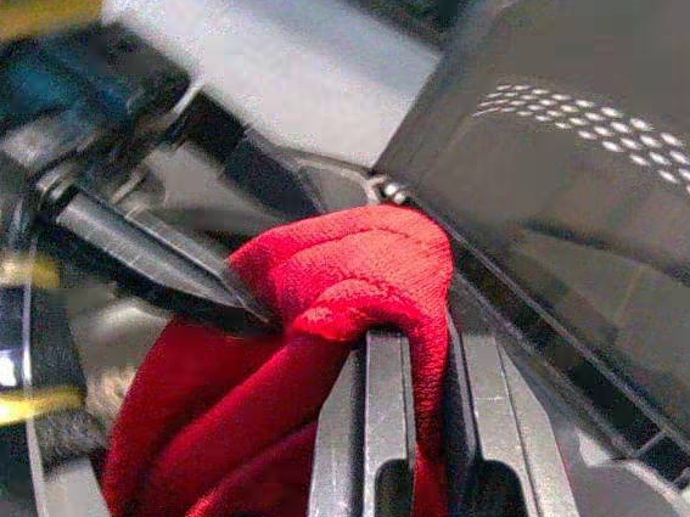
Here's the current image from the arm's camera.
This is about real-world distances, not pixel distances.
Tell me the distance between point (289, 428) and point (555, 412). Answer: 0.262 metres
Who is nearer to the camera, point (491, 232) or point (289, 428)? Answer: point (289, 428)
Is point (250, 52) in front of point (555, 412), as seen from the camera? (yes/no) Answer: no
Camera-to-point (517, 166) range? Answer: 0.411 metres
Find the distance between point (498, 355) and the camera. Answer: 0.078 metres
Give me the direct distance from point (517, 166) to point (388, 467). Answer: 0.390 metres
